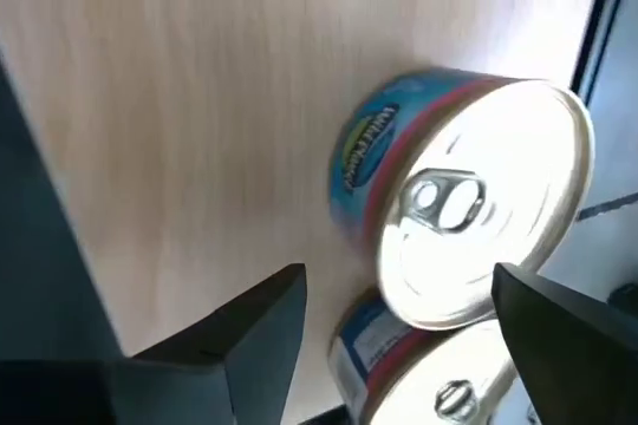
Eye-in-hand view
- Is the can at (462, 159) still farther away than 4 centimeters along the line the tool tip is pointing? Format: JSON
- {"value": false}
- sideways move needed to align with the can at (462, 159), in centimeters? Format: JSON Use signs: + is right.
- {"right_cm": 1.7}
